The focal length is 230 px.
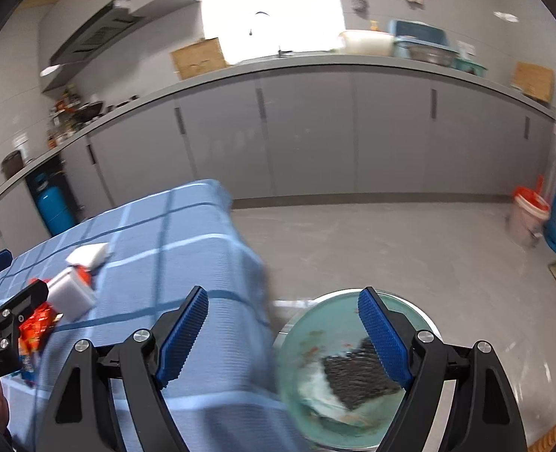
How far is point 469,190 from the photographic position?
3.289 ft

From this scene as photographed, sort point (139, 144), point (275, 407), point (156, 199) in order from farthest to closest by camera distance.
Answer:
point (139, 144)
point (156, 199)
point (275, 407)

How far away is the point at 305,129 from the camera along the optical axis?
0.989m

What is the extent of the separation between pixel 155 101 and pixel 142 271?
1.100m

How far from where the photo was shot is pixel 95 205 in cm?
142.0

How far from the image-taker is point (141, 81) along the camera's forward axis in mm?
1344

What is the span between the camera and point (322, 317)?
304 mm

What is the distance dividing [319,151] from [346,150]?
0.129 meters

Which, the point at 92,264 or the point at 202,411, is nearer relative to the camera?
the point at 202,411

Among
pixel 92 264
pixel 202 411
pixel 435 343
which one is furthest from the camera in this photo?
pixel 92 264

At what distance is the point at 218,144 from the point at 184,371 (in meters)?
1.093

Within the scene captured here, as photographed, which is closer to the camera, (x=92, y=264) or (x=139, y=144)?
(x=92, y=264)

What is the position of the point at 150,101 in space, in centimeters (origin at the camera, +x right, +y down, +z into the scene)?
(-67.5, -65.7, 95.6)

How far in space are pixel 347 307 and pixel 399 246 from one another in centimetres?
73.1

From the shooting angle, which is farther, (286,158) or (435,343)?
(286,158)

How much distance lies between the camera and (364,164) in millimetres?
1048

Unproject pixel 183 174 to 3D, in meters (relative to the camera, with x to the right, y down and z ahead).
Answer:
(-0.529, -0.288, 1.202)

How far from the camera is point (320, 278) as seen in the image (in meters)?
0.844

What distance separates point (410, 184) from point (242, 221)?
923 mm

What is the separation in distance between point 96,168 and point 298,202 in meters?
1.430

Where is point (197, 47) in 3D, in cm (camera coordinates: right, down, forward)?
(-50.6, -111.5, 105.8)

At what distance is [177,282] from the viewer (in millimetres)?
231

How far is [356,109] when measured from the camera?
89.8 cm
